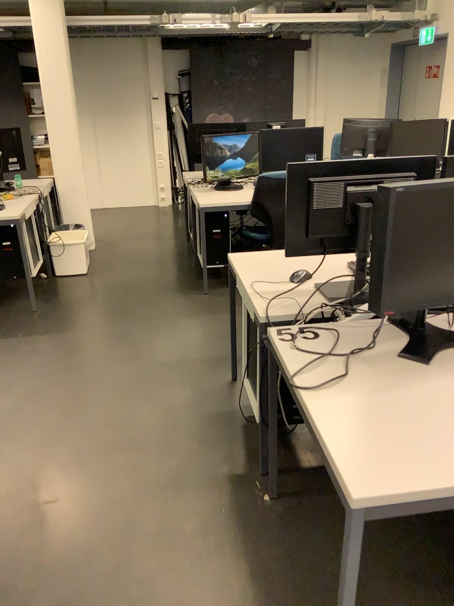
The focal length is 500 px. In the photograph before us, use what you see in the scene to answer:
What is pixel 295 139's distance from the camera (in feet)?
14.1

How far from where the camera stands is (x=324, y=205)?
1877 millimetres

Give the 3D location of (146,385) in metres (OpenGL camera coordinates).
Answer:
(-0.44, -0.49, -2.76)

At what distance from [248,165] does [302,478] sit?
2869 mm

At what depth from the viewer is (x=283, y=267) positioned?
7.51 feet

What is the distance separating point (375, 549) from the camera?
68.7 inches

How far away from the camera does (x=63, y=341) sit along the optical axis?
10.8ft

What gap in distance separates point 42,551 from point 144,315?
2.03 metres

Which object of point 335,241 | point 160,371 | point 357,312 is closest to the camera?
point 357,312

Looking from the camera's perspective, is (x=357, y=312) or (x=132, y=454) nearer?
(x=357, y=312)

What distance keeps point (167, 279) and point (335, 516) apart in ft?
9.05

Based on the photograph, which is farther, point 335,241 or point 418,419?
point 335,241

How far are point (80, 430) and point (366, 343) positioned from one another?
4.85ft

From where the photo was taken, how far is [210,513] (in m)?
1.90

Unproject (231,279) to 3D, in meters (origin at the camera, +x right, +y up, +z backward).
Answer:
(0.03, 0.09, -2.68)

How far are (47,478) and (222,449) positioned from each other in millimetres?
751

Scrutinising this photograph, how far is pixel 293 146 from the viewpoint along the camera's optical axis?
4.30 m

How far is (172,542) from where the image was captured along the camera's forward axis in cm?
178

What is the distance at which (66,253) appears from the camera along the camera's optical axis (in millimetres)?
4547

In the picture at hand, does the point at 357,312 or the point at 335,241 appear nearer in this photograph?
the point at 357,312

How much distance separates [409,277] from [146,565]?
4.19 ft

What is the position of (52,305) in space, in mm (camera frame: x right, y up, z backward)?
(-1334, -69, -3850)

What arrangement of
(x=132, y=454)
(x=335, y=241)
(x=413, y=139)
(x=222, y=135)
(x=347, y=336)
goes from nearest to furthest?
1. (x=347, y=336)
2. (x=335, y=241)
3. (x=132, y=454)
4. (x=222, y=135)
5. (x=413, y=139)
